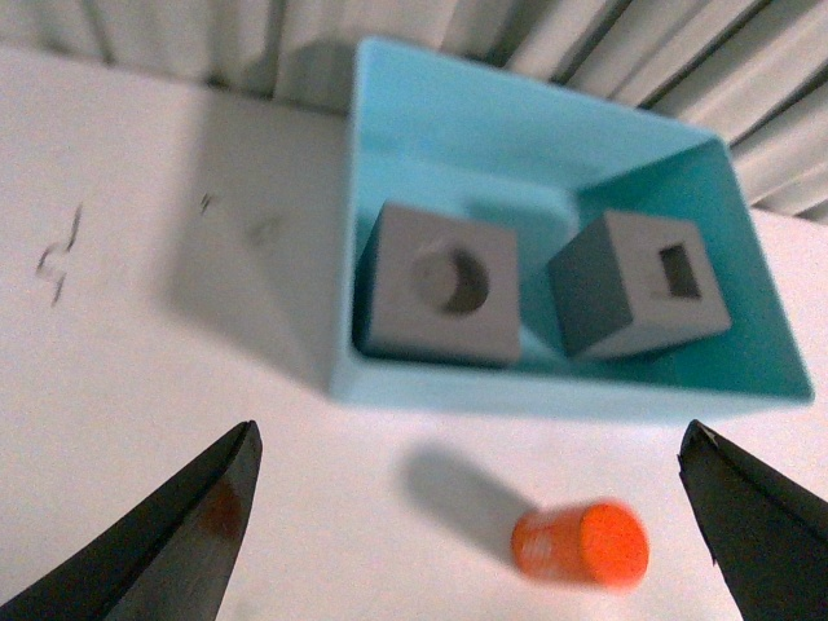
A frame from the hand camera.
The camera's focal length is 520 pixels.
<question>If the photo were rotated 90 degrees clockwise, which would be further right: the cube at (634,281) or the orange cylinder at (588,544)?
[A] the orange cylinder
[B] the cube</question>
<answer>B</answer>
<question>Does hugging the left side of the frame give less or more clearance from the orange cylinder at (588,544) than hugging the right side?
[A] more
[B] less</question>
<answer>A</answer>
